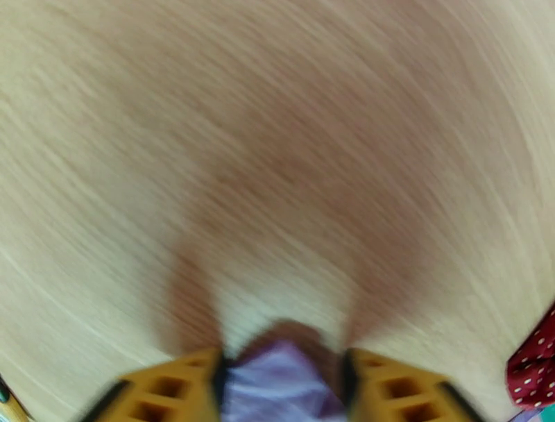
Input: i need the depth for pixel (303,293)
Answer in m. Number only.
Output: 0.083
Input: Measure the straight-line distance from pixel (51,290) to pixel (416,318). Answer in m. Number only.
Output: 0.133
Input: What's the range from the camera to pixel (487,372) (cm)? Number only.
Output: 12.3
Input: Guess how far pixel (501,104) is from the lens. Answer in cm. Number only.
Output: 6.6
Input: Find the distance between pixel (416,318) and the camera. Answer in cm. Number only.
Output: 9.2
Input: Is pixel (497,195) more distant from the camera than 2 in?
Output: Yes
